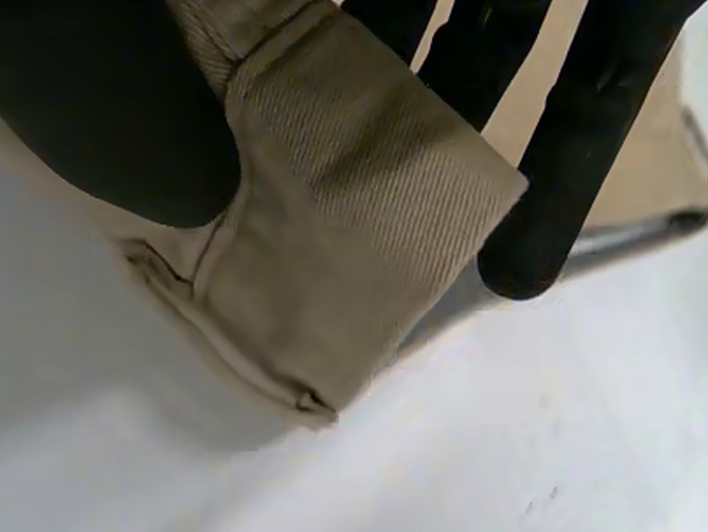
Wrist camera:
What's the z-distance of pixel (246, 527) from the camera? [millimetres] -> Roughly 193 millimetres
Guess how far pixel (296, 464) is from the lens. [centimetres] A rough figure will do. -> Roughly 21 centimetres
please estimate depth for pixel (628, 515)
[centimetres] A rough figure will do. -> Roughly 29 centimetres
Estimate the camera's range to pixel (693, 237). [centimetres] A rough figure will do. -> Roughly 38 centimetres
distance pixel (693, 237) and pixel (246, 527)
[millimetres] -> Roughly 297 millimetres
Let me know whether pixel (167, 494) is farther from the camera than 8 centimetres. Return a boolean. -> True
